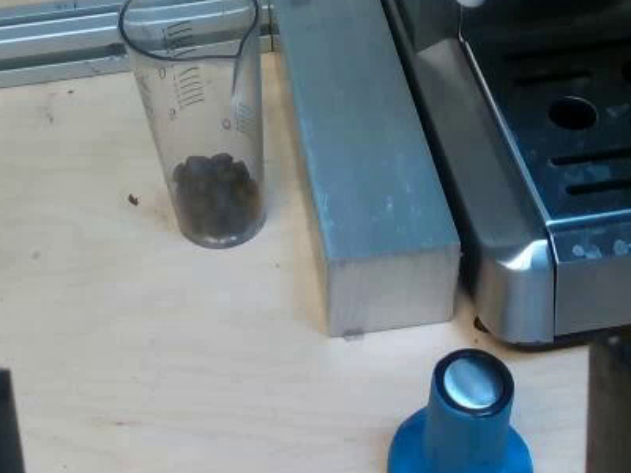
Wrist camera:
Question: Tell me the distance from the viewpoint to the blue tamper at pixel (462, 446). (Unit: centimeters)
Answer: ~30.4 cm.

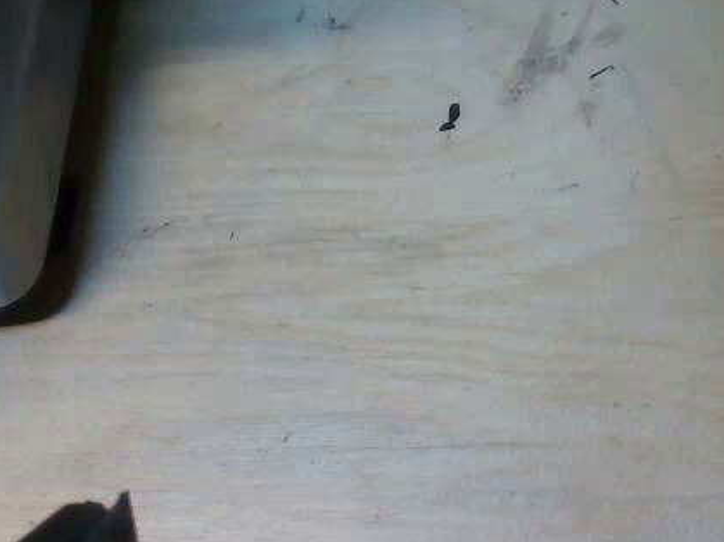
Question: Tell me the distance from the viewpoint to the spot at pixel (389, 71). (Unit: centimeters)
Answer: ~39.1 cm.

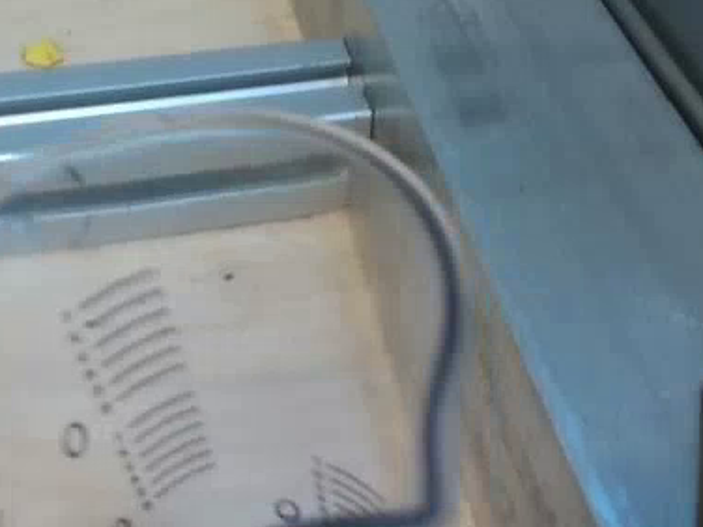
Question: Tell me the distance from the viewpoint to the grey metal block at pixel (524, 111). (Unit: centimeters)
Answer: ~22.0 cm.

